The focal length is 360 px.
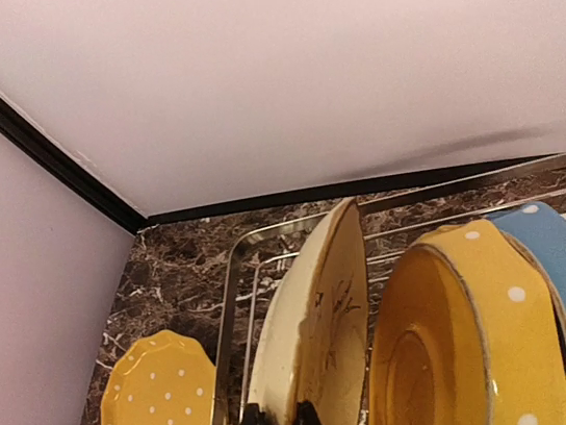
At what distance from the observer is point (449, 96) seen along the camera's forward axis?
0.299 m

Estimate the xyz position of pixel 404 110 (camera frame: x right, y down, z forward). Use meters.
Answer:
(0.118, -0.099, 0.327)

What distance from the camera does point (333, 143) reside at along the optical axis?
1.254ft

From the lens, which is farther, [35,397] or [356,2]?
[35,397]

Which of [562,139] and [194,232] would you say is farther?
[194,232]

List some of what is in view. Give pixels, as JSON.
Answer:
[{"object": "cream floral plate", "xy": [314, 331]}]

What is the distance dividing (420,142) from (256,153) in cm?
18.9

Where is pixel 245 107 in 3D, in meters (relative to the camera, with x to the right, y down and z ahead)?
(-0.039, -0.109, 0.361)

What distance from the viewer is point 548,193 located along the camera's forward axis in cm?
28.6

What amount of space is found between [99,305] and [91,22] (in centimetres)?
43.1

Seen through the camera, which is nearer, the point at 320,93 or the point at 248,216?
the point at 320,93

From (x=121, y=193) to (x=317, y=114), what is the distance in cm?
37.2

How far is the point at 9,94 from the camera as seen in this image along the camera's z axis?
37.8 centimetres

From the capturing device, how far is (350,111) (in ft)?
1.122

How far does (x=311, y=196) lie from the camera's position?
0.436 meters

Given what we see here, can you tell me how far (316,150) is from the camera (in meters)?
0.396

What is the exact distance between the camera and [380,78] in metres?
0.302

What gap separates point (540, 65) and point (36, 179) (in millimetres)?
645
